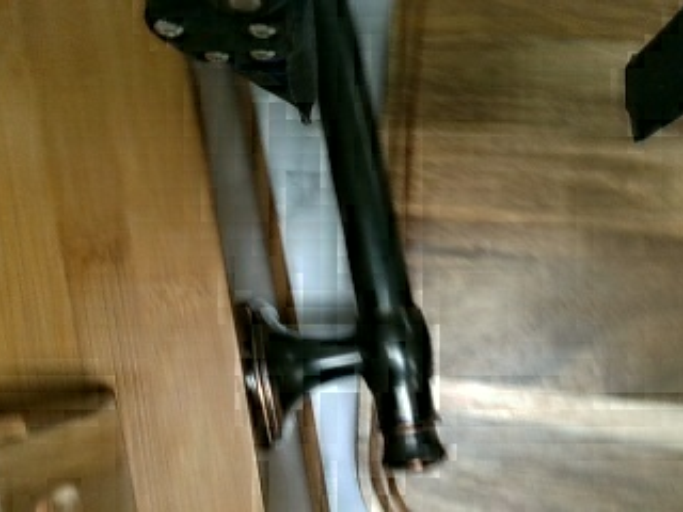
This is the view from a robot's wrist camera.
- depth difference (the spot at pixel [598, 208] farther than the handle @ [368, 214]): 58 mm
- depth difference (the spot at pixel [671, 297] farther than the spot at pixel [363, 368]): 56 mm
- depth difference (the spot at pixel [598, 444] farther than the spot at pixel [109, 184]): 89 mm
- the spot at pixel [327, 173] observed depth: 322 mm
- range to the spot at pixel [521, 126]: 304 mm
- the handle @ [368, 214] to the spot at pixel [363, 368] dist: 56 mm
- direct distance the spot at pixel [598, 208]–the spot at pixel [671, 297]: 50 mm
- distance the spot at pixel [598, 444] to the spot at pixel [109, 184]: 229 mm
